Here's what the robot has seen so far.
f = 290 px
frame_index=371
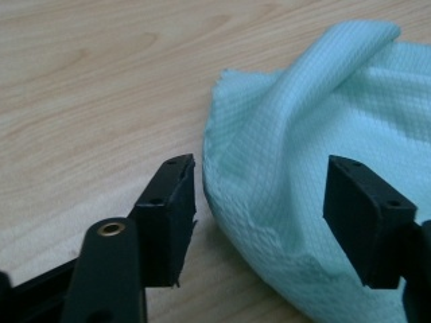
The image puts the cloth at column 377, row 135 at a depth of 142 millimetres.
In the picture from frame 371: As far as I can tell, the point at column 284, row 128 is 99 millimetres from the camera.
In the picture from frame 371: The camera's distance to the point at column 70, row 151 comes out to 139 millimetres.
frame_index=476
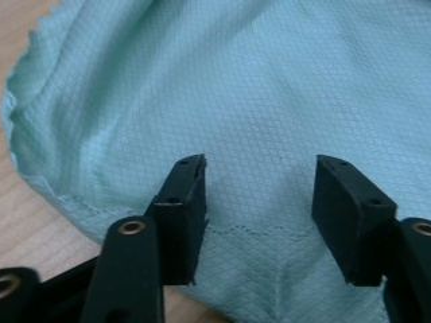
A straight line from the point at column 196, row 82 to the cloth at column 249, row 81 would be 24 millimetres long.
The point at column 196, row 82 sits 130 millimetres from the camera.
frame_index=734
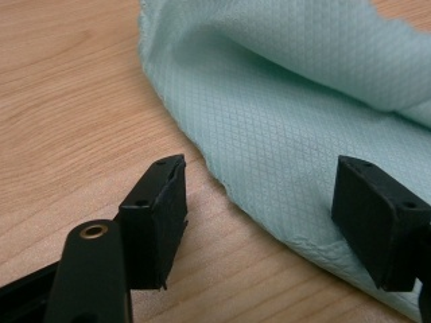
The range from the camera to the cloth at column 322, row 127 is 111 millimetres.
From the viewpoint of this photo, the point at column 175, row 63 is 132 millimetres away.
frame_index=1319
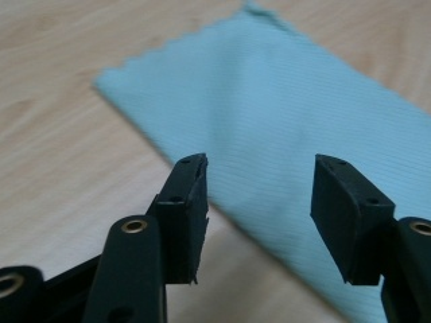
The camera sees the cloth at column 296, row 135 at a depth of 152 millimetres.
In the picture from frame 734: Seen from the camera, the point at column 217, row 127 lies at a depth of 109 millimetres.
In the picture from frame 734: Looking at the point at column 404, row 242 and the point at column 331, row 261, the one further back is the point at column 331, row 261.
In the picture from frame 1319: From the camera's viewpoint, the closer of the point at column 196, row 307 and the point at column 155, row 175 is the point at column 196, row 307.
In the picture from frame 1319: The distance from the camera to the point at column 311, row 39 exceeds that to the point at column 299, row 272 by 78 millimetres.
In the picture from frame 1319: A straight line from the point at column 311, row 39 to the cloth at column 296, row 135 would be 84 millimetres long.
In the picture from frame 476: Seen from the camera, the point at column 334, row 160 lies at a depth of 87 millimetres.
